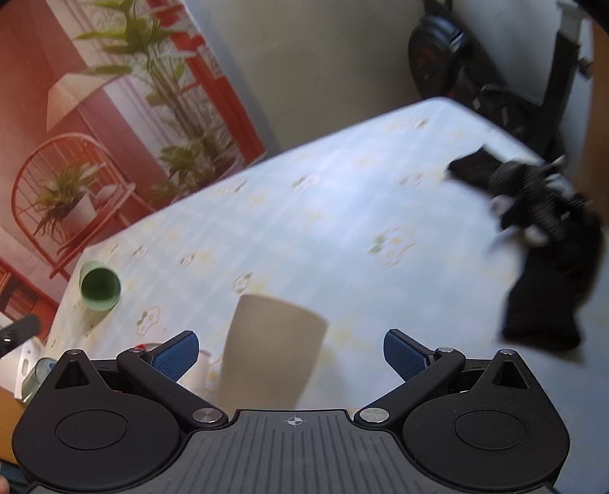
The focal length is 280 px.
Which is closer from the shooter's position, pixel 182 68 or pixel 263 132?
pixel 182 68

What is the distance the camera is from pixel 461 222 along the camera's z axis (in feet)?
0.777

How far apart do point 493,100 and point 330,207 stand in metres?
0.534

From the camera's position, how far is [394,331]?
0.123m

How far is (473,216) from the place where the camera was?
23.4 cm

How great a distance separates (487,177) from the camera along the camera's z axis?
0.236 meters

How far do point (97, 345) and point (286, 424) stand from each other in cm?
41.4

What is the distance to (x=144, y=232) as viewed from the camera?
477 millimetres

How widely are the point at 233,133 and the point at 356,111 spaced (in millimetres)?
649

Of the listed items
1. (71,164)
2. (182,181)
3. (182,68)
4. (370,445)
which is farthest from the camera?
(182,181)

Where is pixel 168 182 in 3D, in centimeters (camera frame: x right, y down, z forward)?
(-43.9, -29.3, 90.3)

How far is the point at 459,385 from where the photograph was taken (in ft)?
0.249

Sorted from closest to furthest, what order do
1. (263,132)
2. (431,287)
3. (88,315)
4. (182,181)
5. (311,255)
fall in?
(431,287) → (311,255) → (88,315) → (182,181) → (263,132)

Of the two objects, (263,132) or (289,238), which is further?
(263,132)

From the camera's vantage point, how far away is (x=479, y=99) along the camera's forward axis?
45.7cm

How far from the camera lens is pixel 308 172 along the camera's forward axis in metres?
0.378

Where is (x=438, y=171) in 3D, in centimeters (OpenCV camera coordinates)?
(16.9, -10.9, 28.7)

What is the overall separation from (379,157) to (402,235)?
142 mm

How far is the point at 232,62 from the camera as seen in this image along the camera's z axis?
37.97 inches

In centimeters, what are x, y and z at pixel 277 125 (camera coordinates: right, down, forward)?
(-7.2, -66.4, 123.5)

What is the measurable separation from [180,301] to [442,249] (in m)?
0.290

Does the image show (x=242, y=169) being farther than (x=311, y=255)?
Yes

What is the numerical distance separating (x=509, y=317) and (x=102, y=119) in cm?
102.3
